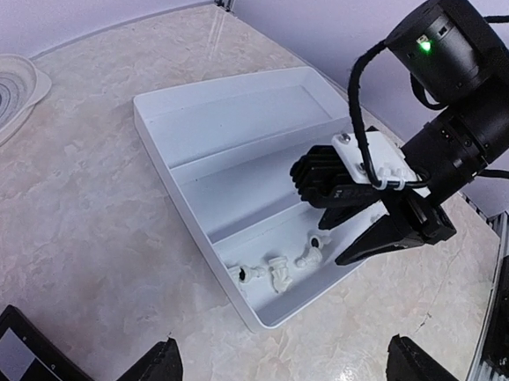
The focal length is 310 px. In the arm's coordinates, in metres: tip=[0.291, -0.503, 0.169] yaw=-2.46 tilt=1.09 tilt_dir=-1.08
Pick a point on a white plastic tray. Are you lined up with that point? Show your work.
White plastic tray: pixel (224, 139)
Spot straight below the gripper: (215, 376)
Error right in the image ≈ -0.012 m (measured in the arm's xy plane; from this camera angle, the point appears right of the landing spot)
Error up in the image ≈ 0.245 m
Image right, in the arm's axes = (cos(yaw), sin(yaw)) = (cos(-2.46), sin(-2.46)) = (-0.777, -0.630)
Image up, in the arm's axes = (-sin(yaw), cos(yaw)) = (0.630, -0.777)
Move = error right × image right + error up × image up = -0.012 × (-0.777, -0.630) + 0.245 × (0.630, -0.777) = (0.164, -0.183) m
New position = tip + move = (0.291, -0.503) + (0.164, -0.183) = (0.455, -0.686) m
Distance to move = √(0.164² + (-0.183)²) = 0.246 m
Lined up (within 0.02 m)? 0.246 ≥ 0.02, so no
